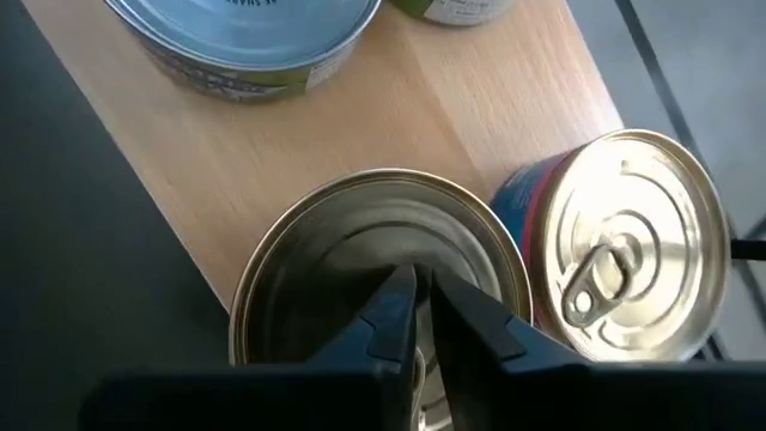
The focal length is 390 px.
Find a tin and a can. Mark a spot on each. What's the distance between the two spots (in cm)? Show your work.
Tin: pixel (251, 49), depth: about 10.6 cm
Can: pixel (389, 217), depth: about 10.3 cm
Gap across the image: about 6.0 cm
Depth gap = 10.6 - 10.3 = 0.3 cm
Distance = sqrt(gap across the image^2 + depth gap^2) = sqrt(6.0^2 + 0.3^2) = 6.0 cm
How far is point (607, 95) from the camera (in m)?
0.183
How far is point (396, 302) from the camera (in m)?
0.080
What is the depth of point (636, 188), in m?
0.131
